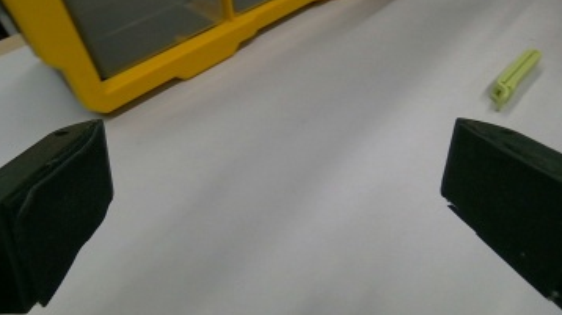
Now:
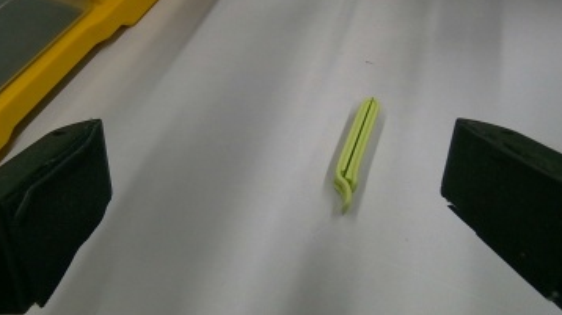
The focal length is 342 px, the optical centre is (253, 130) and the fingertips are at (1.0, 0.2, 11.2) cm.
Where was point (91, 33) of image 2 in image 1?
out of view
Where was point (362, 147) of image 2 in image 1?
[523, 71]
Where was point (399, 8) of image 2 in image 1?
out of view
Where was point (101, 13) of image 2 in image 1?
out of view
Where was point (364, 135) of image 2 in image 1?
[526, 66]
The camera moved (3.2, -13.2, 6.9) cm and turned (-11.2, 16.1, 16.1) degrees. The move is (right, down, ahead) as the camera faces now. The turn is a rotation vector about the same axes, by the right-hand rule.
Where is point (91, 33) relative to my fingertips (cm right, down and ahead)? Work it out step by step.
In image 1: out of view, so can't triangulate
Estimated depth: about 22.8 cm
Right of the camera = (x - centre x) * depth / focal length = (91 - 253) * 22.8 / 342 = -10.8 cm
Down from the camera = (y - centre y) * depth / focal length = (33 - 130) * 22.8 / 342 = -6.5 cm
From the fingertips = (right, down, depth) - fingertips = (-10.8, -6.5, 22.8) - (1.0, 0.2, 11.2) = (-11.8, -6.7, 11.6) cm
Between the fingers? no
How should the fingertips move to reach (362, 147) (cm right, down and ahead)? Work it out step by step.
In image 1: (523, 71)
Lens distortion: small
Corrected for the turn = (523, 71) rotated by (11.2, -16.1, -16.1) degrees = (374, -41)
Disparity in y = -41 - 147 = -188 px
Pixels from centre = -41 - 130 = -171 px
Depth = (focal length * move down - pixels from centre * move ahead) / disparity = (342 * (-13.2) - (-171) * 6.9) / (-188) = (-4514.4 - (-1179.9)) / (-188) = -3334.5 / (-188) = 17.7 cm
Right of the camera = (x - centre x) * depth / focal length = (362 - 253) * 17.7 / 342 = 5.6 cm
Down from the camera = (y - centre y) * depth / focal length = (147 - 130) * 17.7 / 342 = 0.9 cm
From the fingertips = (right, down, depth) - fingertips = (5.6, 0.9, 17.7) - (1.0, 0.2, 11.2) = (4.6, 0.7, 6.5) cm
Between the fingers? no
